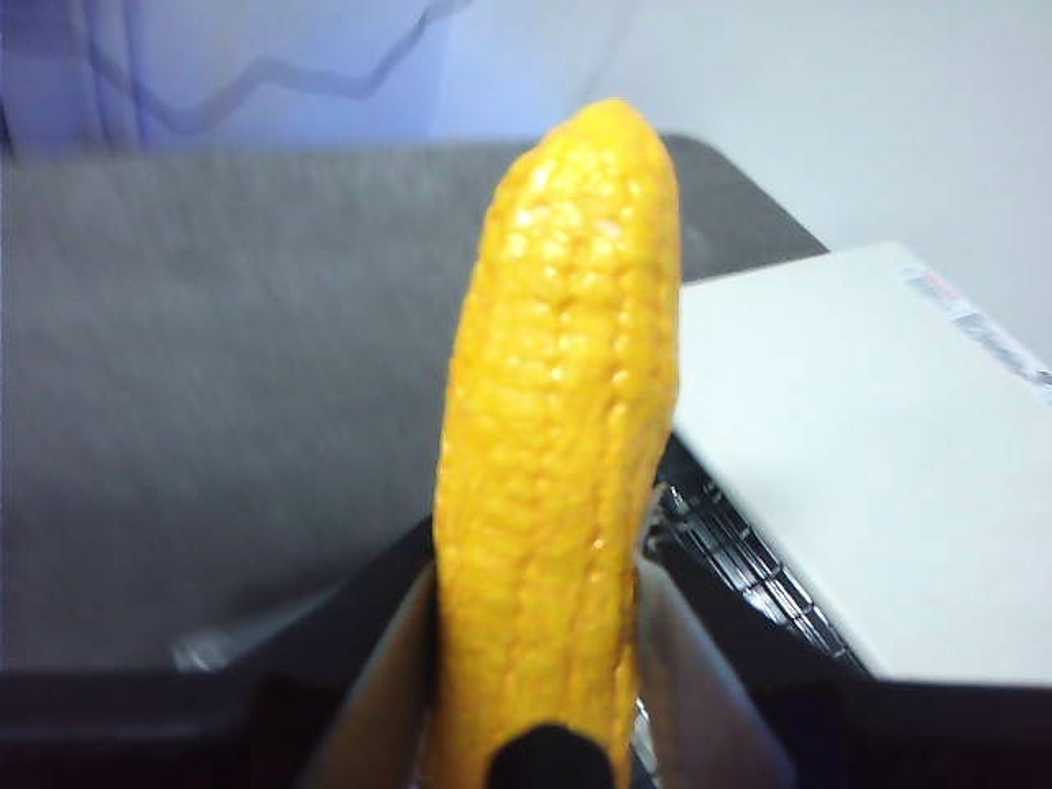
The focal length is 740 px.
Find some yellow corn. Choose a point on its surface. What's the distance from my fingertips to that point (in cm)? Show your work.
Where the fingertips would meet: pixel (538, 535), depth ≈ 13.4 cm
Yellow corn: pixel (561, 428), depth ≈ 9.8 cm
Ahead = object depth - fingertip depth = 9.8 - 13.4 = -3.6 cm
Right of the fingertips ≈ 0.3 cm
Down from the fingertips ≈ -2.1 cm
Total distance = √(ahead² + right² + down²) = √((-3.6)² + 0.3² + (-2.1)²) = 4.2 cm
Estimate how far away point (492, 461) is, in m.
0.100
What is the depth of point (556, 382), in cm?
9.8
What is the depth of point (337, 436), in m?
0.456
